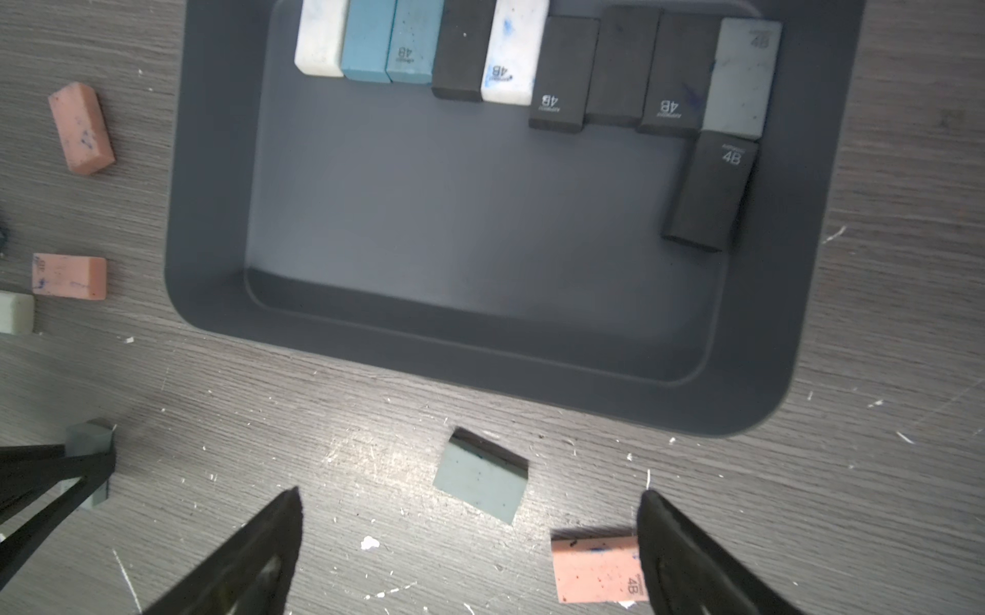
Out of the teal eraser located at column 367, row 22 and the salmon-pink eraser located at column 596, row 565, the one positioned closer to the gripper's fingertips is the salmon-pink eraser.
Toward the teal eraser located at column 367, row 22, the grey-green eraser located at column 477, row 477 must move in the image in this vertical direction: up.
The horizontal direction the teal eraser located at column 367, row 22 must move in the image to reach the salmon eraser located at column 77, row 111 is left.
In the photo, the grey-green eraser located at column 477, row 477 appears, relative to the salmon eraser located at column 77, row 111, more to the right.
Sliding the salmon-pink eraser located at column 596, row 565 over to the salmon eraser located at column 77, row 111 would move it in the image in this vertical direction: up.
